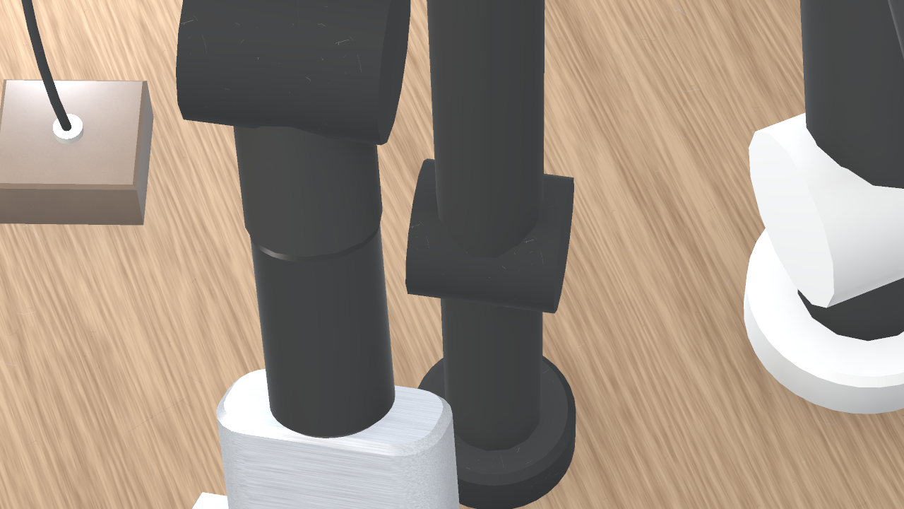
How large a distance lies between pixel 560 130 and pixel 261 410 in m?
0.575

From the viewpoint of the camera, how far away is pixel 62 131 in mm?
1613

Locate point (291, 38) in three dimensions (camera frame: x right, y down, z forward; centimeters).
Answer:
(-5.2, -6.9, 99.9)

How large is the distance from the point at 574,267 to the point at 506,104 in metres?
0.357

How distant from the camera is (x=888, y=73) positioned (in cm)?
139.3

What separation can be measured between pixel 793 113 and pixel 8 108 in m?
0.416

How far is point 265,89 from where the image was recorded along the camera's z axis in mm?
1005

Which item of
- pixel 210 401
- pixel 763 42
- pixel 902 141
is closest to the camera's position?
pixel 902 141

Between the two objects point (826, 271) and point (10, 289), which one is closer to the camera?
point (826, 271)

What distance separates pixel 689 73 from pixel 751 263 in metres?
0.146

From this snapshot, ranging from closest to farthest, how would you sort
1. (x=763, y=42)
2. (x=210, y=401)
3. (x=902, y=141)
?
(x=902, y=141) → (x=210, y=401) → (x=763, y=42)

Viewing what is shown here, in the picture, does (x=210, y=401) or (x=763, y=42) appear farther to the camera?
(x=763, y=42)

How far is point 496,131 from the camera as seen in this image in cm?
128.0

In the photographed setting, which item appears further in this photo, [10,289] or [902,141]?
[10,289]

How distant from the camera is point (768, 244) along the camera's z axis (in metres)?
1.577

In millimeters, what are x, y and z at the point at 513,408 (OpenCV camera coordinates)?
(29, 73, 1486)

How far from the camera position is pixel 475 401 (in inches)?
58.29

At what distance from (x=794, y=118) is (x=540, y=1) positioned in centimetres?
28.6

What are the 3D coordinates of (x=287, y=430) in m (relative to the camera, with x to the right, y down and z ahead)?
(-0.058, 0.062, 1.101)

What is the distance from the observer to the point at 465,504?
153.6 cm

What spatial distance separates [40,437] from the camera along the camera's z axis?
1567mm

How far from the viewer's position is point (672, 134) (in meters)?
1.656

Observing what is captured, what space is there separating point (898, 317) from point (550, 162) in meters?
0.219
